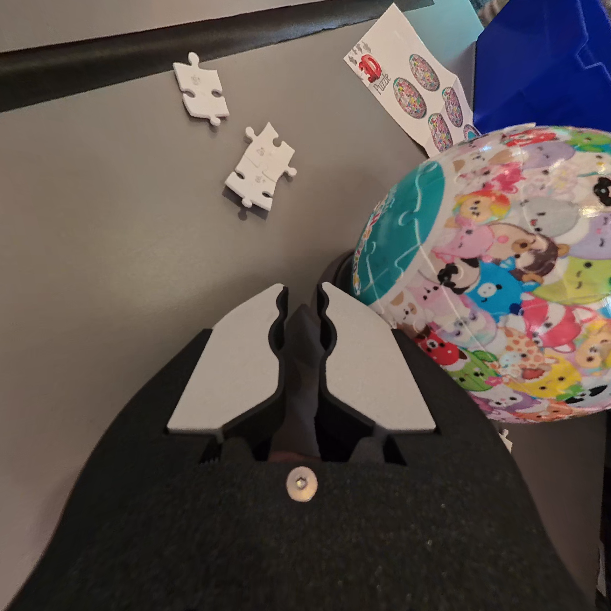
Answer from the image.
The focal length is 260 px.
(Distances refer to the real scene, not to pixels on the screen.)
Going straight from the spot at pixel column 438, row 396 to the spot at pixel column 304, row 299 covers 10.1 centimetres.
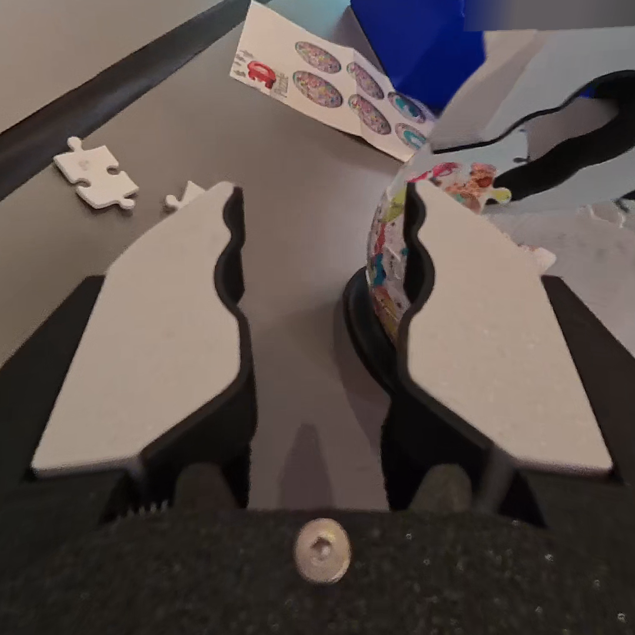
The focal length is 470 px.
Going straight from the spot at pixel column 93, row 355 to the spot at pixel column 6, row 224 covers 13.0 centimetres.
